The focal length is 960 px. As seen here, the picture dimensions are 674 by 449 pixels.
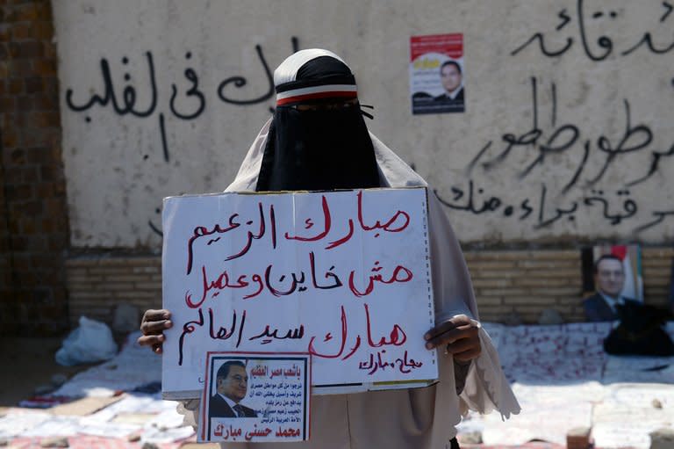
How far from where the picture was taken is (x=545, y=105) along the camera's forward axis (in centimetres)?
707

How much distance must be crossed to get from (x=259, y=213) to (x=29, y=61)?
6.21 metres

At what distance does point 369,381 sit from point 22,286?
645 centimetres

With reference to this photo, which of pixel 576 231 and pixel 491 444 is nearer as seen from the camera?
pixel 491 444

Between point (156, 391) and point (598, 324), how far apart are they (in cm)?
314

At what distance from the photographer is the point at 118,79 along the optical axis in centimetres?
779

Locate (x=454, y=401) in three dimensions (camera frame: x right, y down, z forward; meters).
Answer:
(0.29, 0.44, 2.41)

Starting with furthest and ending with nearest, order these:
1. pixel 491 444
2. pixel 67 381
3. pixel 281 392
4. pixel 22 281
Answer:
pixel 22 281, pixel 67 381, pixel 491 444, pixel 281 392

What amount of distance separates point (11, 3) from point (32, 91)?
75cm

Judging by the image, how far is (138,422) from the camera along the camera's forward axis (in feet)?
19.0

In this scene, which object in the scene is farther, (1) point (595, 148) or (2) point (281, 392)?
(1) point (595, 148)

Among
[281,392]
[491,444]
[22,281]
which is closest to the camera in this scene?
[281,392]

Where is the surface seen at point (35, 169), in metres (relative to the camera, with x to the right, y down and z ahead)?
(-2.49, -0.46, 7.93)

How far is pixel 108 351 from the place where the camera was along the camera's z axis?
7.41 meters

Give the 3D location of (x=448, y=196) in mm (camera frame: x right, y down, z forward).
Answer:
(841, -213, 7281)

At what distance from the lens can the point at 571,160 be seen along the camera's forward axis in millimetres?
7070

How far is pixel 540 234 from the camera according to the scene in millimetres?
7148

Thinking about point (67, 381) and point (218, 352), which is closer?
point (218, 352)

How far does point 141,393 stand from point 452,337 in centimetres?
458

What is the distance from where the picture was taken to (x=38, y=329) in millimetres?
8078

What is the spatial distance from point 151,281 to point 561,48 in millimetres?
3659

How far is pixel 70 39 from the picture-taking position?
25.8 feet

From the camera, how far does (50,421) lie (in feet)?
19.3
